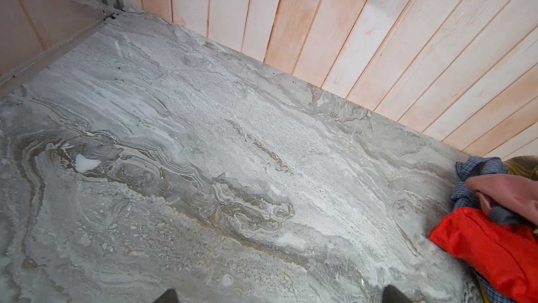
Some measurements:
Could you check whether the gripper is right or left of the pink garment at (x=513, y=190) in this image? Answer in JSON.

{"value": "left"}

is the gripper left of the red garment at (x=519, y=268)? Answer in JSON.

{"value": true}

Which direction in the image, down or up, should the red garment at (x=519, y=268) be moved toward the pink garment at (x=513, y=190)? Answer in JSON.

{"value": "up"}

